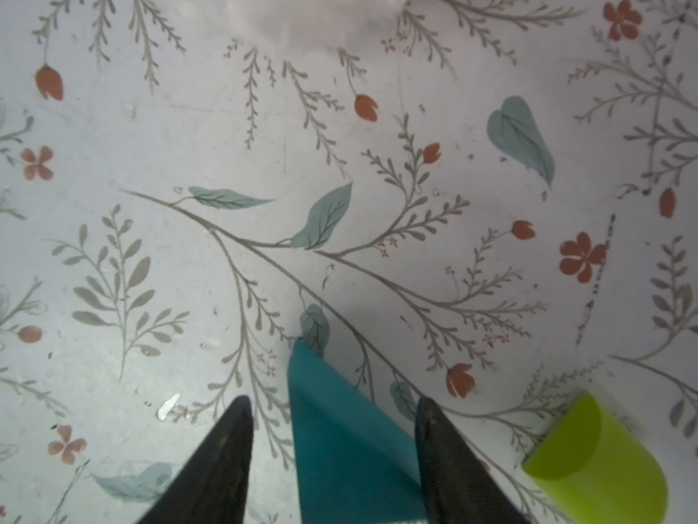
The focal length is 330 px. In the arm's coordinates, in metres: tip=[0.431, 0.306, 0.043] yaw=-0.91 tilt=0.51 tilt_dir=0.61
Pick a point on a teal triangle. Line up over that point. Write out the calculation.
Teal triangle: at (340, 452)
Going straight down, the gripper lands at: (334, 386)
Offset right in the image: about 0.001 m
Offset up in the image: about -0.007 m
Image right, in the arm's axes = (cos(yaw), sin(yaw)) = (cos(-0.91), sin(-0.91)) = (0.614, -0.790)
Image up, in the arm's axes = (-sin(yaw), cos(yaw)) = (0.790, 0.614)
Move = offset right * image right + offset up * image up = 0.001 * (0.614, -0.790) + (-0.007) * (0.790, 0.614) = (-0.005, -0.005) m
Target = tip + move = (0.431, 0.306) + (-0.005, -0.005) = (0.426, 0.301) m
Distance to move = sqrt((-0.005)^2 + (-0.005)^2) = 0.007 m
Lined up already (within 0.02 m)? 0.007 < 0.02, so yes
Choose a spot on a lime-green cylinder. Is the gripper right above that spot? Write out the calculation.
Lime-green cylinder: at (600, 468)
Going straight down, the gripper lands at: (334, 386)
Offset right in the image: about 0.084 m
Offset up in the image: about -0.019 m
Image right, in the arm's axes = (cos(yaw), sin(yaw)) = (cos(-0.91), sin(-0.91)) = (0.614, -0.790)
Image up, in the arm's axes = (-sin(yaw), cos(yaw)) = (0.790, 0.614)
Move = offset right * image right + offset up * image up = 0.084 * (0.614, -0.790) + (-0.019) * (0.790, 0.614) = (0.037, -0.078) m
Target = tip + move = (0.431, 0.306) + (0.037, -0.078) = (0.468, 0.228) m
Distance to move = sqrt(0.037^2 + (-0.078)^2) = 0.086 m
Lined up (within 0.02 m)? 0.086 >= 0.02, so no
